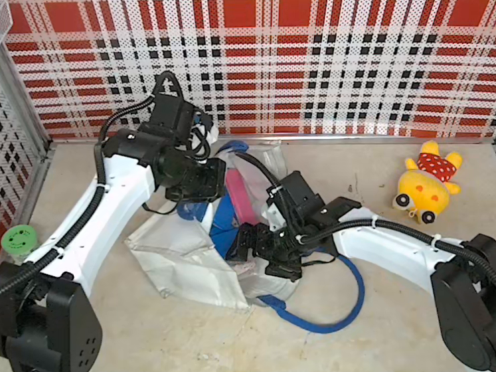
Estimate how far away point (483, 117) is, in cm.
122.3
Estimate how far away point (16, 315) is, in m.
0.487
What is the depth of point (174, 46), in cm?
107.6
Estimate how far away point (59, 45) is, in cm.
106.3
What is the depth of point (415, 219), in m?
1.060
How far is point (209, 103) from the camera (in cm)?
121.5
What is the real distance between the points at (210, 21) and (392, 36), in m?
0.395
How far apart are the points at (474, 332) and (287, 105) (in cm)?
81.8
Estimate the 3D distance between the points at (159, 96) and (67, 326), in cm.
34.9
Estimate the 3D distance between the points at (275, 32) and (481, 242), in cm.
67.2
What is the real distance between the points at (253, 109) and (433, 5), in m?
0.470
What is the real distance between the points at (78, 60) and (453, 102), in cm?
89.6
